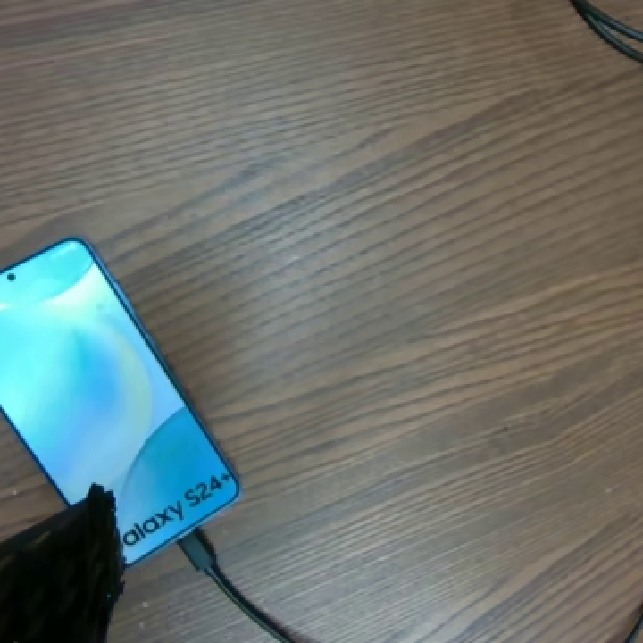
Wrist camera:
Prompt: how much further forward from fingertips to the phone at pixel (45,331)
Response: 17.8 centimetres

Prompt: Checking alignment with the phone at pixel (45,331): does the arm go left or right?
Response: Left

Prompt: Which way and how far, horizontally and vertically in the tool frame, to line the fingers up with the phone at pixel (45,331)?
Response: 17.0 centimetres to the left and 5.5 centimetres down

